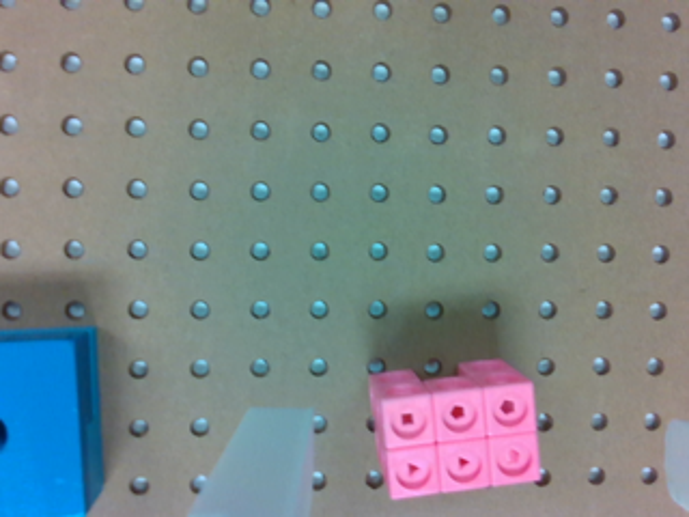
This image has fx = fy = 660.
Camera-to-spot at pixel <218, 22> range? No need to be exact. 10 inches
Distance between the spot at pixel <20, 306> and the spot at pixel <207, 126> please
No need to be exact. 4 inches
Need depth of the spot at pixel <48, 464> from the camera. No need to be exact. 9 inches
What's the depth of the spot at pixel <72, 110> in this frame? No need to be exact. 10 inches
